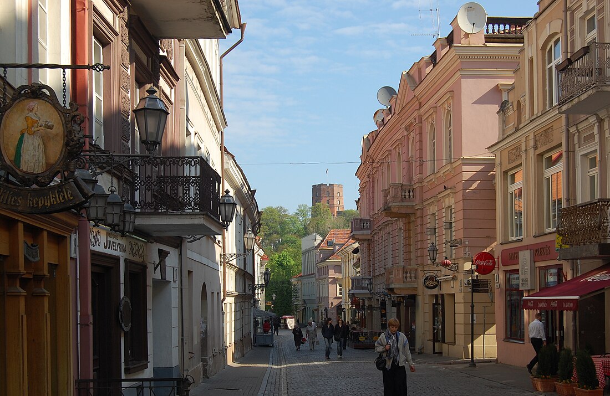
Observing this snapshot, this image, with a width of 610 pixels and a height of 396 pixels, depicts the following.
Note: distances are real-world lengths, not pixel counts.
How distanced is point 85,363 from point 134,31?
236 inches

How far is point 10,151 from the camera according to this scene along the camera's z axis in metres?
6.99

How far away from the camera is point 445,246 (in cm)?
3378

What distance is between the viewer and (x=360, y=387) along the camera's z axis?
20.4 m

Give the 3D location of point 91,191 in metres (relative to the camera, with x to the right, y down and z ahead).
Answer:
(-1.83, -0.06, 7.10)

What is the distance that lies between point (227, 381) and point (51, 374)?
14.0m

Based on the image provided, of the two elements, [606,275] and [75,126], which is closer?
[75,126]

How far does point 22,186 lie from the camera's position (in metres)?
6.88

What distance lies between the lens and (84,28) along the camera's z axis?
36.3 ft

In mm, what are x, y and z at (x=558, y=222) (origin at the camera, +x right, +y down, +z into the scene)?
(6687, 645, 21953)

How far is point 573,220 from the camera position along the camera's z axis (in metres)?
18.3

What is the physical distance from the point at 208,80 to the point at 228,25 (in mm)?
9223

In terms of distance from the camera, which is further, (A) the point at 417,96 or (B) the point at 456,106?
(A) the point at 417,96

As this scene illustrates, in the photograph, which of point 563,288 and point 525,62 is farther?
point 525,62

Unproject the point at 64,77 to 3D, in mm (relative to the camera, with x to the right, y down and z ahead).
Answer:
(-2127, -1067, 7336)

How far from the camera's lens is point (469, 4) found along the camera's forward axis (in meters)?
31.3

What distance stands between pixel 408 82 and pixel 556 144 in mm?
17849

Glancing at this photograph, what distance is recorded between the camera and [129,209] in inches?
480

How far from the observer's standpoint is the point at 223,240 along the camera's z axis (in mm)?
31453

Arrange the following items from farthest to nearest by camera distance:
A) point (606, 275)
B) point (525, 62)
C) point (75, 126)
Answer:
point (525, 62)
point (606, 275)
point (75, 126)

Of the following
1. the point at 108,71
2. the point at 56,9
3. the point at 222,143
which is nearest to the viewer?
the point at 56,9

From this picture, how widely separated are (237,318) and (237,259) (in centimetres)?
285

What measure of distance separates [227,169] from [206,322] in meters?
10.5
